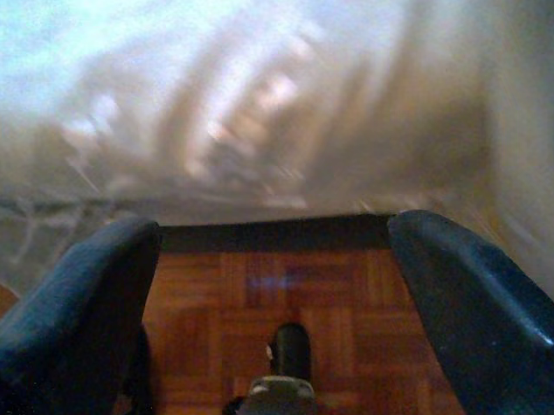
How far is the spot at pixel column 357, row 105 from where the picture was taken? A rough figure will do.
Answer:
approx. 14 cm
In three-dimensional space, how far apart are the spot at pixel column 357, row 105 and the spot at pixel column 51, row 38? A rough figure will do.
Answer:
approx. 14 cm
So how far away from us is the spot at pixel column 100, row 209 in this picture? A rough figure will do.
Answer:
approx. 24 cm
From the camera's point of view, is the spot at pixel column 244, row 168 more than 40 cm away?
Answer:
nope
